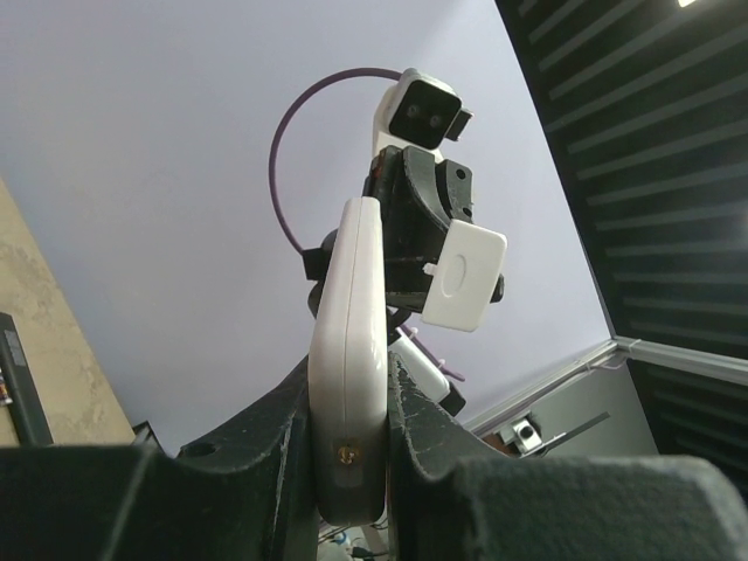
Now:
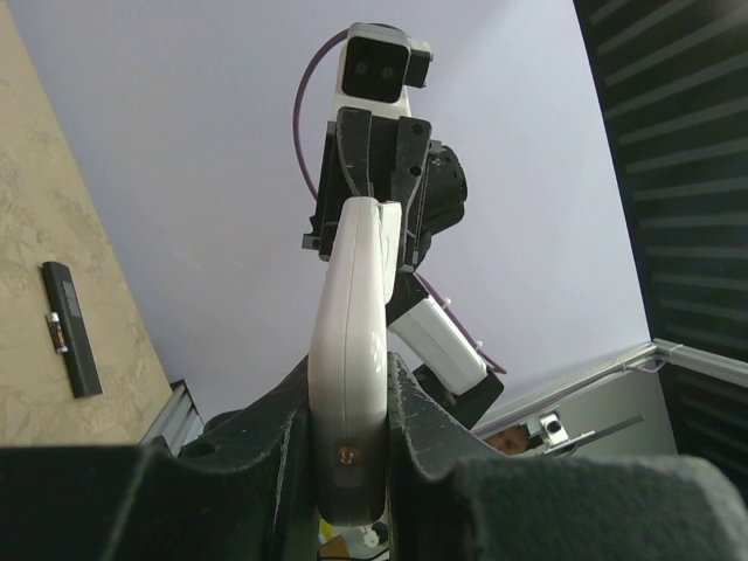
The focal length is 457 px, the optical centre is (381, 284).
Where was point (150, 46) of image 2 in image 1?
[90, 88]
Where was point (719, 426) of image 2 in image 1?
[691, 416]
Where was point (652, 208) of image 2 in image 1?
[607, 211]
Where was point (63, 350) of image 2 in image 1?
[7, 401]
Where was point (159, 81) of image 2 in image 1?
[102, 122]
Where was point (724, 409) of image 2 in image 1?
[694, 399]
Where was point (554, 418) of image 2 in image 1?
[526, 424]
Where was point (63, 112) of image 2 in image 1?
[2, 159]
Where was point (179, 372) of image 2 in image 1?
[141, 414]
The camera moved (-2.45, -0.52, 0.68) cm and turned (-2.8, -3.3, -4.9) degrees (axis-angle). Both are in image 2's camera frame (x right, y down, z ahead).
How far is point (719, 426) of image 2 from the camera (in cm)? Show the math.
Match in image 1: (691, 416)
Lens distortion: small
Corrected for the turn = (691, 416) rotated by (2.8, 3.3, 4.9) degrees = (714, 425)
Shift in x = 714 - 719 = -5 px, too small to triangulate
Depth by eye ≈ 251.9 cm
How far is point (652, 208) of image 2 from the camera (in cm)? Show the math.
Match in image 1: (607, 211)
Lens distortion: small
Corrected for the turn = (607, 211) rotated by (2.8, 3.3, 4.9) degrees = (649, 207)
Shift in x = 649 - 652 = -3 px, too small to triangulate
Depth by eye ≈ 239.7 cm
